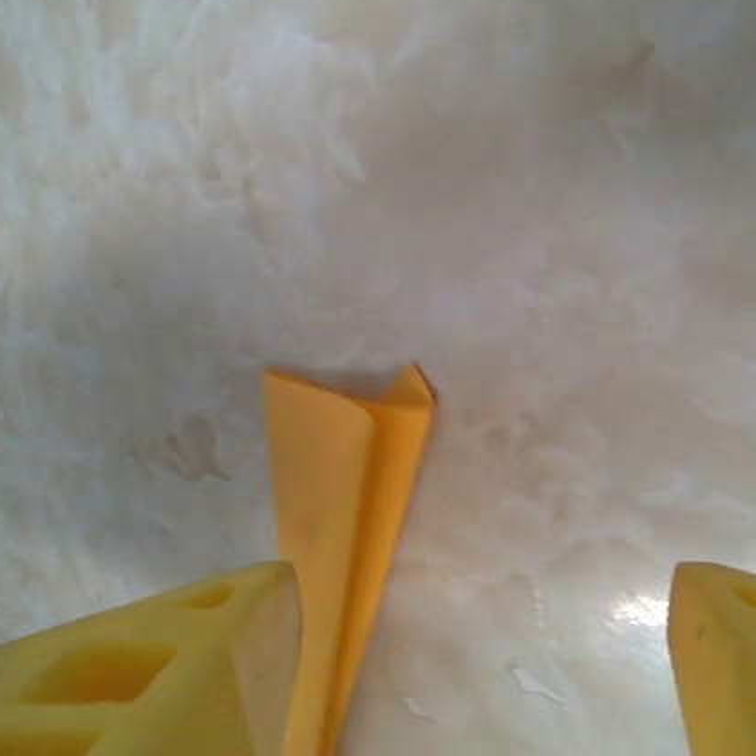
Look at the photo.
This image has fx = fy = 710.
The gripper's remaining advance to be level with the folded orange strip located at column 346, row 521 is 10.4cm.
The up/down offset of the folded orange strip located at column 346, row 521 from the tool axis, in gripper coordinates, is 7.7cm down.
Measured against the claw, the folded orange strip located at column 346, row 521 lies left.
